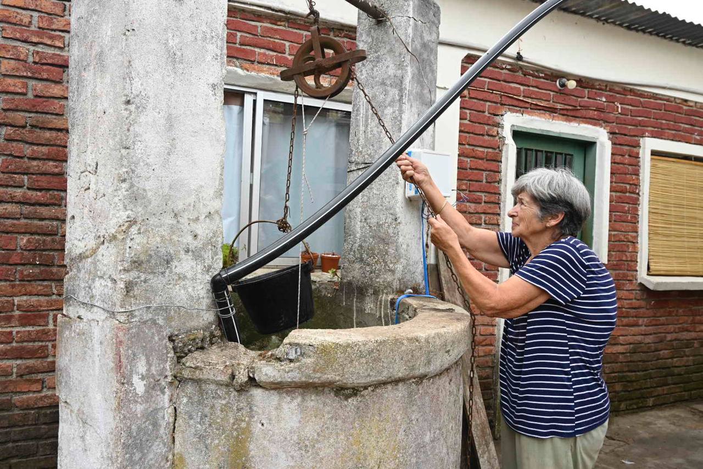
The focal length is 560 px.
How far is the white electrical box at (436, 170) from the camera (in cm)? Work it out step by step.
Endpoints: (416, 149), (416, 197)
Actual size ≈ 27.4 cm
Size in pixels = 197 − 149 = 48 px
Depth = focal length × actual size ÷ size in pixels = 560 × 27.4 ÷ 48 = 319.7 cm
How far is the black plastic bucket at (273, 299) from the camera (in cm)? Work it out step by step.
Endpoints: (233, 290), (312, 268)
Actual size ≈ 33.4 cm
Size in pixels = √((312 − 233)² + (290 − 268)²) = 82 px
Depth = focal length × actual size ÷ size in pixels = 560 × 33.4 ÷ 82 = 228.1 cm
